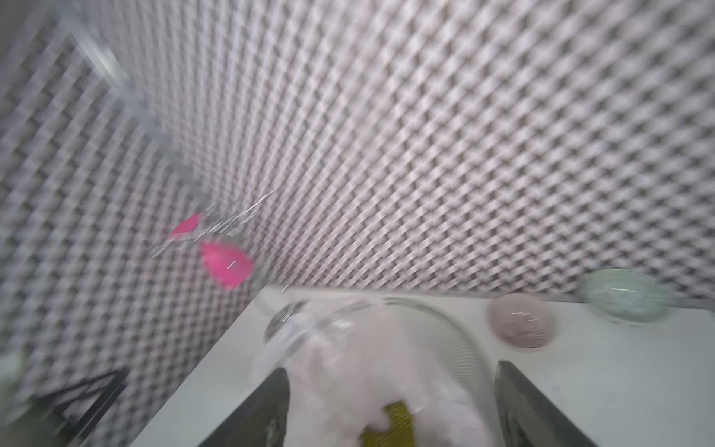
(1) From this vantage point, how far off is the surface at (x=272, y=209), in mm?
Solution: 656
(2) Along the viewing direction, how far away is the pinkish bowl at (x=520, y=320), in mm?
Solution: 496
(3) The surface at (x=104, y=420) further away than the surface at (x=299, y=70)?
Solution: yes
(4) Which one is closer up, the surface at (x=225, y=204) or the surface at (x=317, y=223)?
Solution: surface at (x=317, y=223)
(5) How far does the camera sit from the surface at (x=116, y=22), in mm?
Solution: 525
